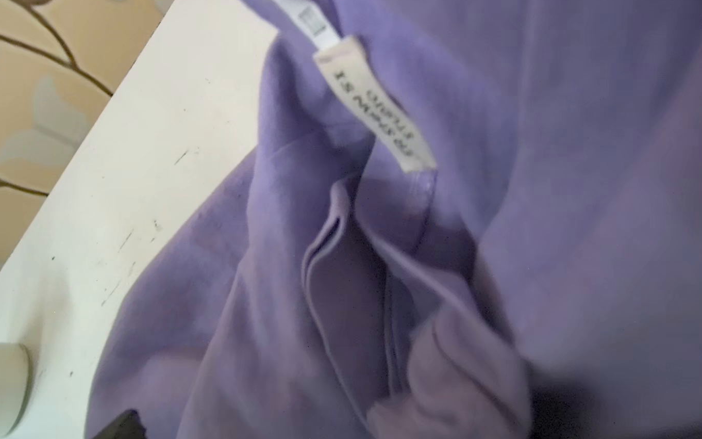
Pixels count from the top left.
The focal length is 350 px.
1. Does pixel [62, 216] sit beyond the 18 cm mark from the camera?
yes
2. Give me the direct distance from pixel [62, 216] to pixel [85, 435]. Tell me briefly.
I get 23.0 cm.
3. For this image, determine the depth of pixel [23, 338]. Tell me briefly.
25.5 cm, roughly.
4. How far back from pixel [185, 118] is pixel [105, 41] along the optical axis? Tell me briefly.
Something like 10.6 cm.
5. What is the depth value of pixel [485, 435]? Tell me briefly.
7.3 cm.
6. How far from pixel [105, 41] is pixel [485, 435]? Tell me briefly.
44.7 cm
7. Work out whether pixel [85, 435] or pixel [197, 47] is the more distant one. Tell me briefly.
I'd go with pixel [197, 47].
